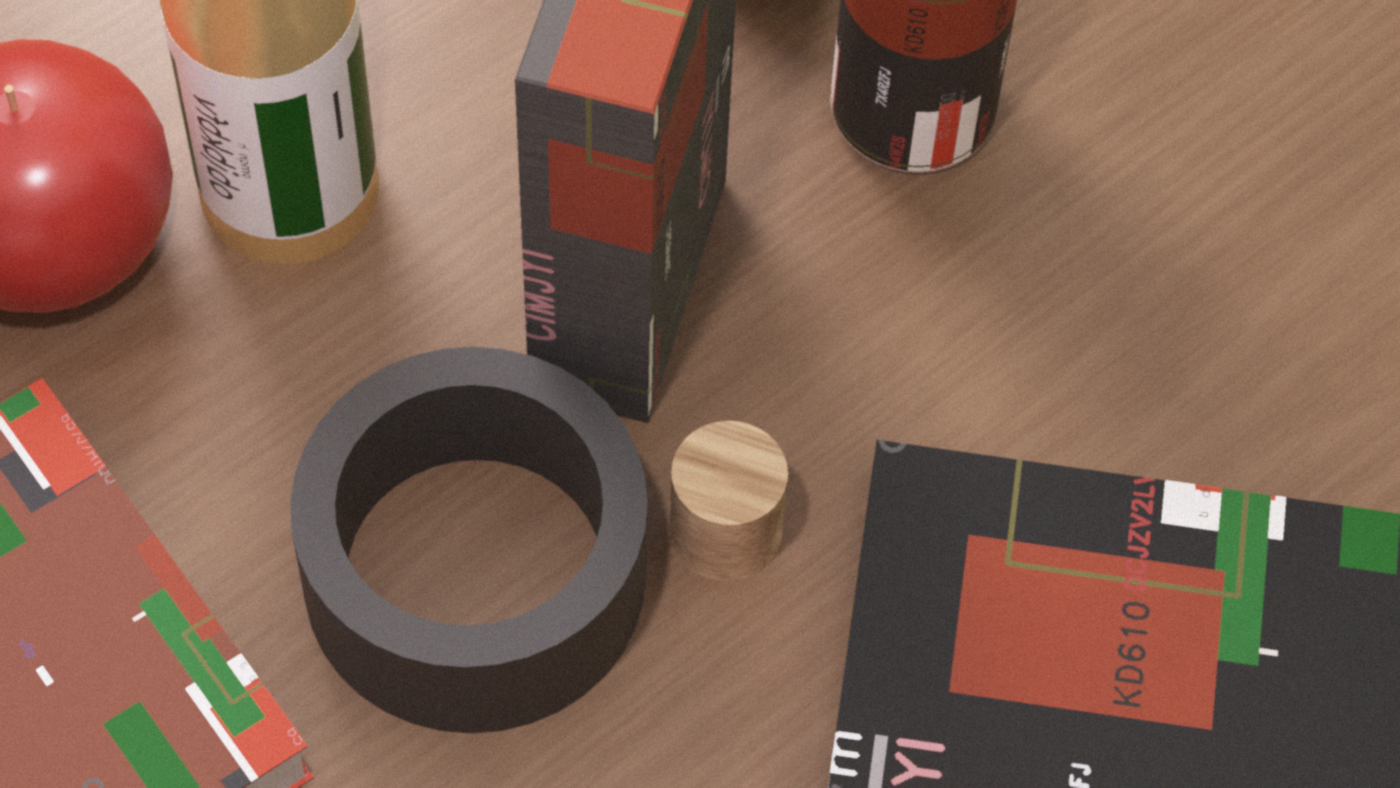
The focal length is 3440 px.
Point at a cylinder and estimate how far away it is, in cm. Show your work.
Pixel: (727, 500)
Opposite edges: (720, 579), (734, 421)
Size in pixels = √((734 - 720)² + (579 - 421)²) = 159 px
True size ≈ 4.9 cm
Depth = focal length · true size / size in pixels = 3440 · 4.9 / 159 = 106.0 cm
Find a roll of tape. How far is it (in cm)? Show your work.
Pixel: (448, 428)
Opposite edges: (455, 348), (487, 731)
Size in pixels = √((487 - 455)² + (731 - 348)²) = 384 px
True size ≈ 11.1 cm
Depth = focal length · true size / size in pixels = 3440 · 11.1 / 384 = 99.4 cm
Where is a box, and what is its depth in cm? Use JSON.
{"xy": [619, 181], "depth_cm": 92.4}
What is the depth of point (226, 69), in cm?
97.2
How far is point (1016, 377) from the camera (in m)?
1.054
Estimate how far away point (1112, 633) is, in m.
0.997
